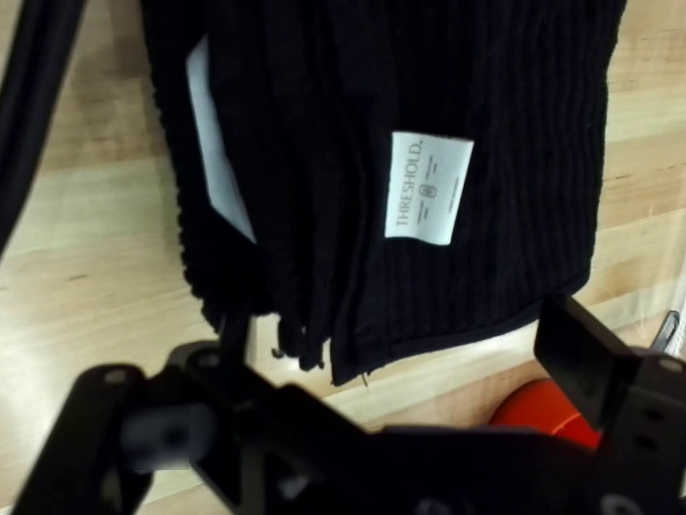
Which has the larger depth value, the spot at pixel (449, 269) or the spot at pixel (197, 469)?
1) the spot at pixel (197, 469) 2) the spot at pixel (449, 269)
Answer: 2) the spot at pixel (449, 269)
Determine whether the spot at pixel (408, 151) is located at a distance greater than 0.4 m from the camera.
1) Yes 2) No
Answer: 2) No
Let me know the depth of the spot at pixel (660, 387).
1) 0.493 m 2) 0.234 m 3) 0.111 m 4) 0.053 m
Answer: 3) 0.111 m
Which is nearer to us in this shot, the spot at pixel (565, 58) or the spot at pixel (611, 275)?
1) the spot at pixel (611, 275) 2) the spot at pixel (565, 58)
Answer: 2) the spot at pixel (565, 58)
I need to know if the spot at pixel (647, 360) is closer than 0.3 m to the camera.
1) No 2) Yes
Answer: 2) Yes
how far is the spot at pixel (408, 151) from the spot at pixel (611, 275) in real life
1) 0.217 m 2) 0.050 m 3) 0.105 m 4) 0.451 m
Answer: 1) 0.217 m
